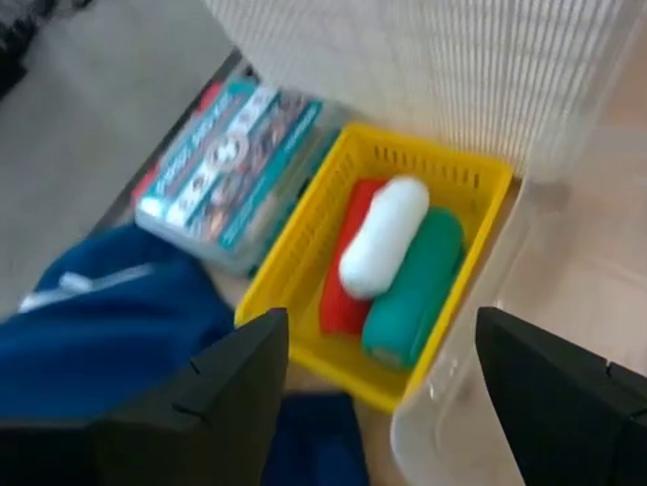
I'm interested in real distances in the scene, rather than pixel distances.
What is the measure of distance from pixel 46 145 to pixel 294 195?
2.175 meters

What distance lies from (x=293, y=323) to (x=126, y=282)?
0.107 meters

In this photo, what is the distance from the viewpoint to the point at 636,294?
0.814ft

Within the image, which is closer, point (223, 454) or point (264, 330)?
point (223, 454)

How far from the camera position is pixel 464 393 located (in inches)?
10.05

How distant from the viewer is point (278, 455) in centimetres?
25.0

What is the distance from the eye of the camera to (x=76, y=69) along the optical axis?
224.3cm

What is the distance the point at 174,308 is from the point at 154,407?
8.18 inches

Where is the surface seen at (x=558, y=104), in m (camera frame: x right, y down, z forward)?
(0.118, -0.069, 0.212)

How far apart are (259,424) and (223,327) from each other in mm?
135

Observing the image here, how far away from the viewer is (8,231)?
1.878 metres

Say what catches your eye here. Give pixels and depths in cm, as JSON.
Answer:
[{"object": "yellow plastic basket", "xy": [313, 354], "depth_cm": 25.6}]

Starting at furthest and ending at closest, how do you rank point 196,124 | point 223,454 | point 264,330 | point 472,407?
point 196,124
point 472,407
point 264,330
point 223,454

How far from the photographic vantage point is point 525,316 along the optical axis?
0.263 metres

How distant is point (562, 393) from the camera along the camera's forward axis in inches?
2.69

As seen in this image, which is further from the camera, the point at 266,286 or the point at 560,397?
the point at 266,286

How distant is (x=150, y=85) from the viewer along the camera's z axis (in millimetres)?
1979

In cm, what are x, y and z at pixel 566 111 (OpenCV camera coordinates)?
(12.3, -6.6, 21.3)
